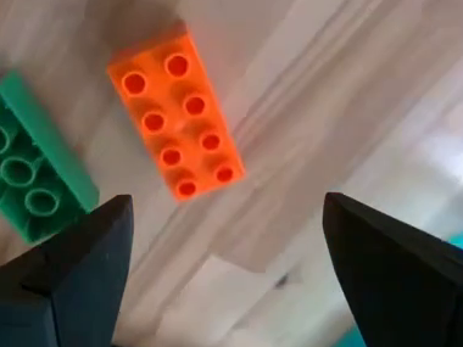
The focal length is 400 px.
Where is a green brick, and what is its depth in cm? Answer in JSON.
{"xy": [12, 160], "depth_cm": 15.0}
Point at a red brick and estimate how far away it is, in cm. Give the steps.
Position in the image: (177, 115)
Edges: (139, 131), (217, 98)
Apparent span = sqrt((217 - 139)**2 + (131 - 98)**2) = 85 px
Real span ~ 3.0 cm
Distance from the camera = focal length * real span / apparent span = 400 * 3.0 / 85 = 14.1 cm
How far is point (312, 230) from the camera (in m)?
0.22
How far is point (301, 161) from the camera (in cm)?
19.5
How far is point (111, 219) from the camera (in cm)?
8.9
